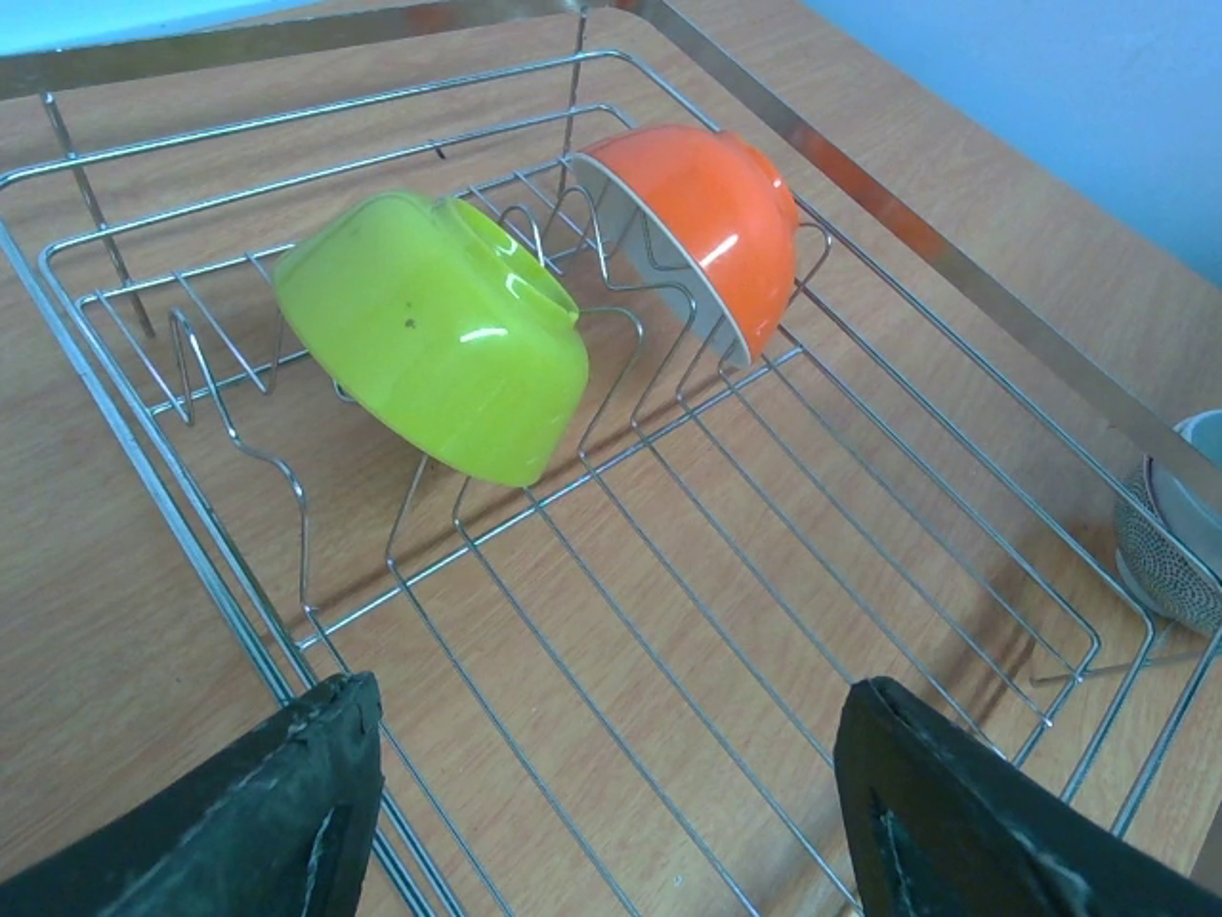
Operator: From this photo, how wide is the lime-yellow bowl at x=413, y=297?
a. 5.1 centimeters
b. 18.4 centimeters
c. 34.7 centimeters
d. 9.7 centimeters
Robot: d
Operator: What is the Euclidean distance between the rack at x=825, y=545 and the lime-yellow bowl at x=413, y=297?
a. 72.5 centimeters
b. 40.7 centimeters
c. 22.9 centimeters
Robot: c
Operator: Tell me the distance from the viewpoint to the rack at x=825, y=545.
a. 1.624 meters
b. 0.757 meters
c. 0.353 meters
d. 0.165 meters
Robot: c
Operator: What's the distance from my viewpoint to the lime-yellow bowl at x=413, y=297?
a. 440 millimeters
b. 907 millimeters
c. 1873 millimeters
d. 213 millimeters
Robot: d
